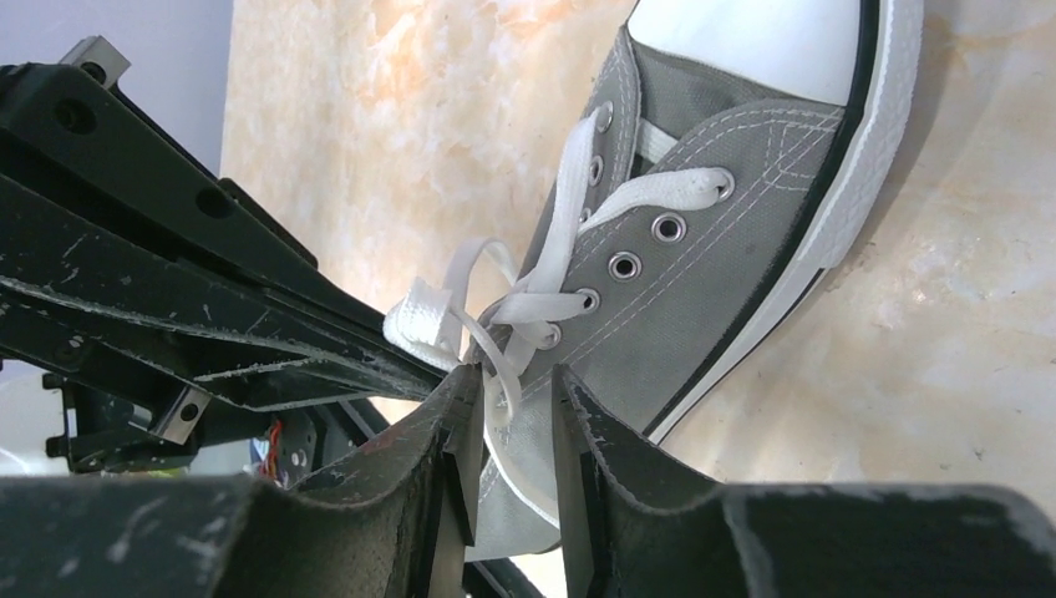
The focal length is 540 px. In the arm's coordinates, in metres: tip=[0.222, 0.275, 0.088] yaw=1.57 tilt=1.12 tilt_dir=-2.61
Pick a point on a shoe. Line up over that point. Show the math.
Shoe: at (731, 143)
Going straight down, the gripper lands at: (664, 361)
Error right in the image ≈ 0.049 m
Error up in the image ≈ 0.060 m
Image right, in the arm's axes = (cos(yaw), sin(yaw)) = (cos(1.57), sin(1.57)) = (0.001, 1.000)
Image up, in the arm's axes = (-sin(yaw), cos(yaw)) = (-1.000, 0.001)
Move = error right × image right + error up × image up = 0.049 × (0.001, 1.000) + 0.060 × (-1.000, 0.001) = (-0.060, 0.049) m
Goal = tip + move = (0.222, 0.275) + (-0.060, 0.049) = (0.162, 0.324) m
Distance to move = √((-0.060)² + 0.049²) = 0.077 m
Lined up to begin with (within 0.02 m)? 0.077 ≥ 0.02, so no
